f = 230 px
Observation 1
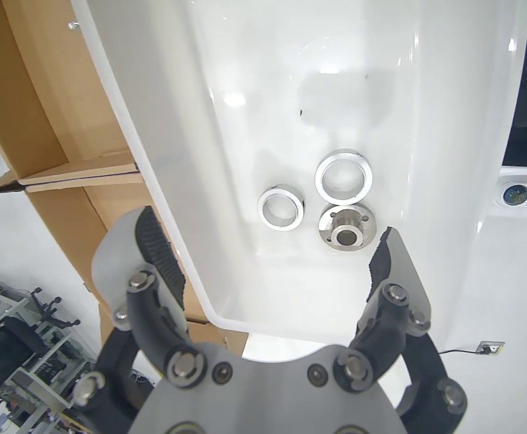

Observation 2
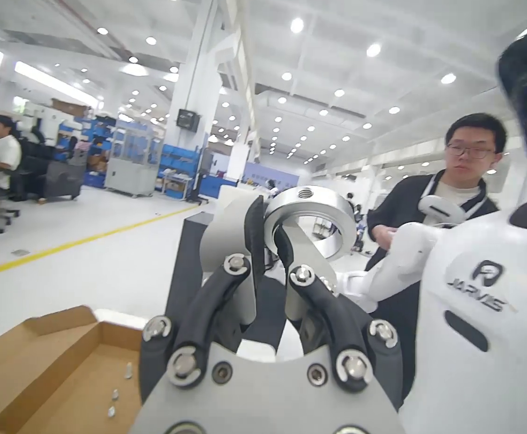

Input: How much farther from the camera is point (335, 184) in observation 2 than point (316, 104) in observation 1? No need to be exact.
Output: 7214 mm
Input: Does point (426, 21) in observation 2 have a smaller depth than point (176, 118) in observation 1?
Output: No
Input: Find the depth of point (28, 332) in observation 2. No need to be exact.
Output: 573 mm
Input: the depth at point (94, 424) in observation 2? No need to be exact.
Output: 388 mm
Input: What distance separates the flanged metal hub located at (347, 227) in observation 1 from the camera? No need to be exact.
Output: 207 mm
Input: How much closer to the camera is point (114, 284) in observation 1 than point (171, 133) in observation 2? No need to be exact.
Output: 6820 mm
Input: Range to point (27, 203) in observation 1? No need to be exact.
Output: 1690 mm
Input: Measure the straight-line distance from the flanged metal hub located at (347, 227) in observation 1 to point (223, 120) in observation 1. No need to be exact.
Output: 156 mm
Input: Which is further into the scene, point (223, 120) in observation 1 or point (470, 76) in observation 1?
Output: Point (223, 120) in observation 1
